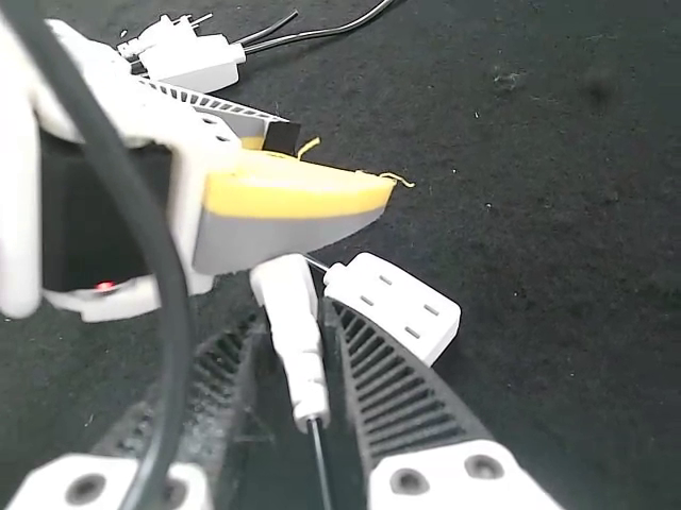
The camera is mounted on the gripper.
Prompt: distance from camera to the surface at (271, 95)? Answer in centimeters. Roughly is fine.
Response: around 29 centimeters

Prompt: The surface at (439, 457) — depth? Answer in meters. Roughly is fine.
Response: around 0.08 meters

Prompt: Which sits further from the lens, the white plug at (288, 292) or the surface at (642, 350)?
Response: the surface at (642, 350)

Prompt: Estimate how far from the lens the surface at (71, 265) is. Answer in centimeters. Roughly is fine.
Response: around 10 centimeters

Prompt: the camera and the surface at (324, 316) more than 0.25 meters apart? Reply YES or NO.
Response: NO

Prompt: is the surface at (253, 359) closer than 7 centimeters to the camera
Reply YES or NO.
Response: NO

